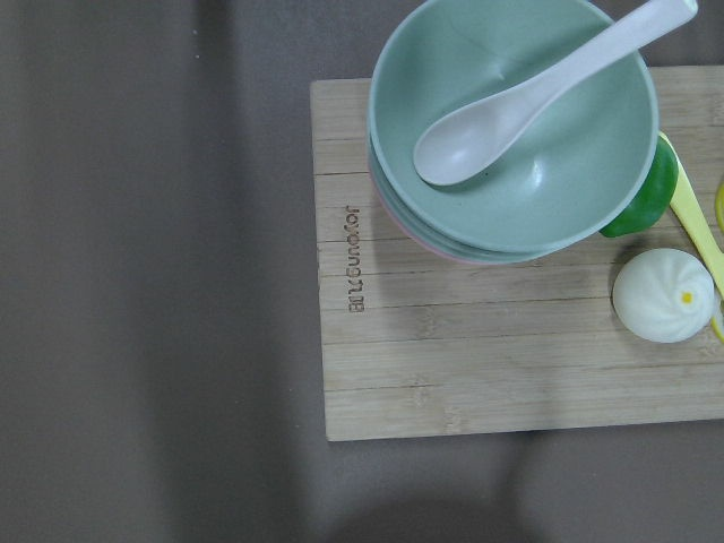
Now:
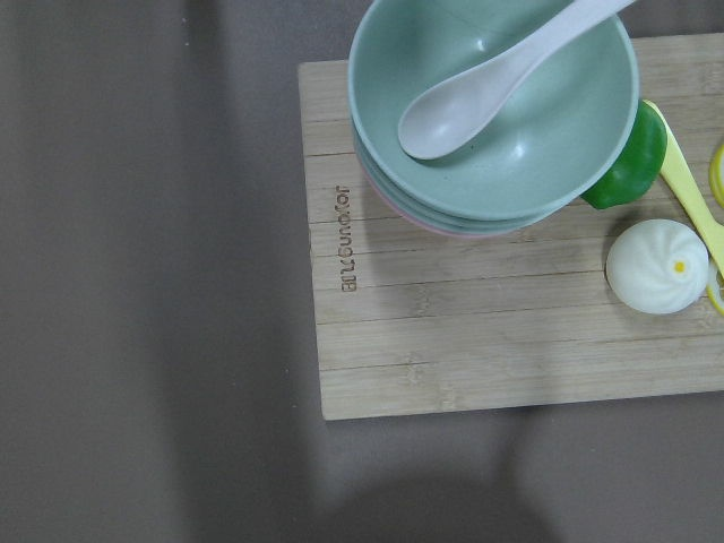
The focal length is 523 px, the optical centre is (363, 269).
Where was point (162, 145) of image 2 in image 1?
[169, 158]
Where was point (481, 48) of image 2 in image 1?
[499, 75]
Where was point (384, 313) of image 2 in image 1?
[390, 335]
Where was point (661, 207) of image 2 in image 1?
[667, 236]
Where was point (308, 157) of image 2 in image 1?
[318, 176]
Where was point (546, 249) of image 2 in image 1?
[554, 274]
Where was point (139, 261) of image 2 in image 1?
[143, 276]
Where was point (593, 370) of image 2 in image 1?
[597, 396]
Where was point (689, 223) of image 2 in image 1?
[695, 252]
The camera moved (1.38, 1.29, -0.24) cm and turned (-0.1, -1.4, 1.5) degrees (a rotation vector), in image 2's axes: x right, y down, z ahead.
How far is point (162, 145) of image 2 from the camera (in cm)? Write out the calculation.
Same point in image 1: (169, 158)
Lens distortion: small
With the camera's turn undone = (169, 158) rotated by (0.1, 1.4, -1.5) degrees = (181, 163)
Parallax in x = 181 - 162 = 19 px
Pixels from centre = 181 - 363 = -182 px
Depth = (focal length × move right - pixels from centre × move ahead) / parallax = (523 × 1.38 - (-182) × (-0.24)) / 19 = (721.74 - 43.68) / 19 = 678.06 / 19 = 35.7 cm
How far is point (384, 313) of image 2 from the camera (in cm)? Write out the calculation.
Same point in image 1: (390, 335)
Lens distortion: small
With the camera's turn undone = (390, 335) rotated by (0.1, 1.4, -1.5) degrees = (405, 333)
Parallax in x = 405 - 384 = 21 px
Pixels from centre = 405 - 363 = 42 px
Depth = (focal length × move right - pixels from centre × move ahead) / parallax = (523 × 1.38 - 42 × (-0.24)) / 21 = (721.74 - (-10.08)) / 21 = 731.82 / 21 = 34.8 cm
